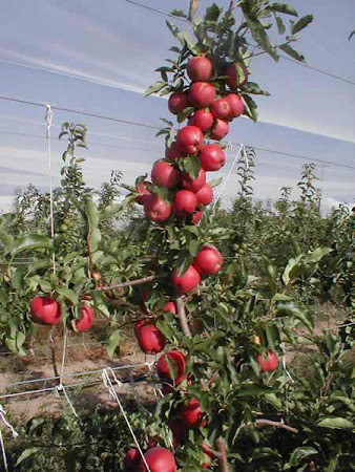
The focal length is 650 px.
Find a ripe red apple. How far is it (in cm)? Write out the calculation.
Pixel: (166, 370)
Endpoints: (169, 382), (174, 350)
Span in the image = √((174 - 169)² + (382 - 350)²) = 32 px
Physical span ≈ 7.9 cm
Depth = focal length · physical span / span in the image = 650 · 7.9 / 32 = 160.5 cm
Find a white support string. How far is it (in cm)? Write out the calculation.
Pixel: (49, 168)
Endpoints: (47, 105), (54, 273)
Span in the image = √((54 - 47)² + (273 - 105)²) = 168 px
Physical span ≈ 44.2 cm
Depth = focal length · physical span / span in the image = 650 · 44.2 / 168 = 171.0 cm
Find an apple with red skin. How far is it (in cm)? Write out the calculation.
Pixel: (149, 337)
Endpoints: (139, 320), (159, 351)
Span in the image = √((159 - 139)² + (351 - 320)²) = 37 px
Physical span ≈ 9.2 cm
Depth = focal length · physical span / span in the image = 650 · 9.2 / 37 = 161.6 cm
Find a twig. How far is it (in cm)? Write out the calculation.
Pixel: (127, 283)
Endpoints: (96, 290), (155, 277)
Span in the image = √((155 - 96)² + (290 - 277)²) = 60 px
Physical span ≈ 14.8 cm
Depth = focal length · physical span / span in the image = 650 · 14.8 / 60 = 160.3 cm
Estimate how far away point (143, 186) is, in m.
1.635
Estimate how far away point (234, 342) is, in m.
1.584
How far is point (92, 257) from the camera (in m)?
1.511
